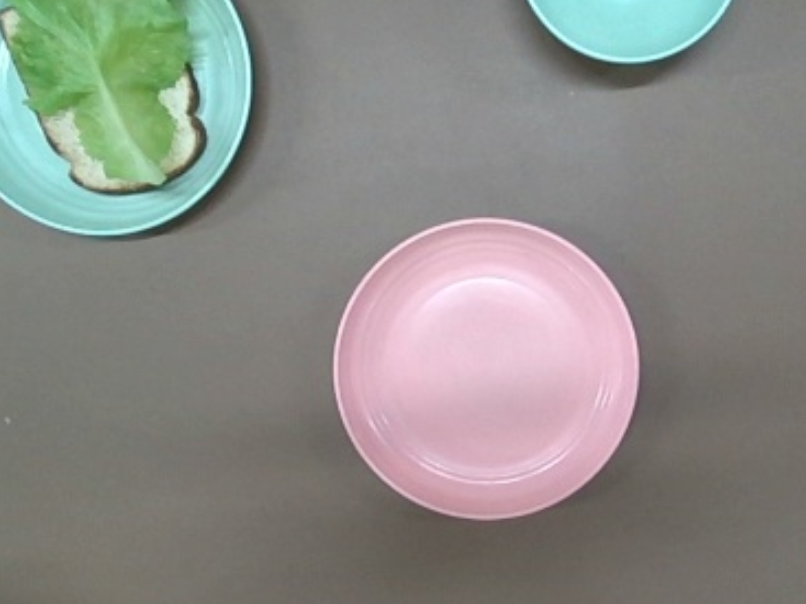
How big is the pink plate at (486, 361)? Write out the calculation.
True size ≈ 19.7 cm
Opposite edges: (334, 368), (637, 368)
Size in pixels = 637 − 334 = 303 px
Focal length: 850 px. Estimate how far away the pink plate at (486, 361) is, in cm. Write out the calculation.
Depth = focal length × true size / size in pixels = 850 × 19.7 / 303 = 55.3 cm
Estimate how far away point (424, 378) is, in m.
0.574
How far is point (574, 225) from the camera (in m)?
0.568
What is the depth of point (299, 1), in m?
0.556
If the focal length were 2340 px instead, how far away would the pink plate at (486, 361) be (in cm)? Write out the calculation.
Depth = focal length × true size / size in pixels = 2340 × 19.7 / 303 = 152.1 cm
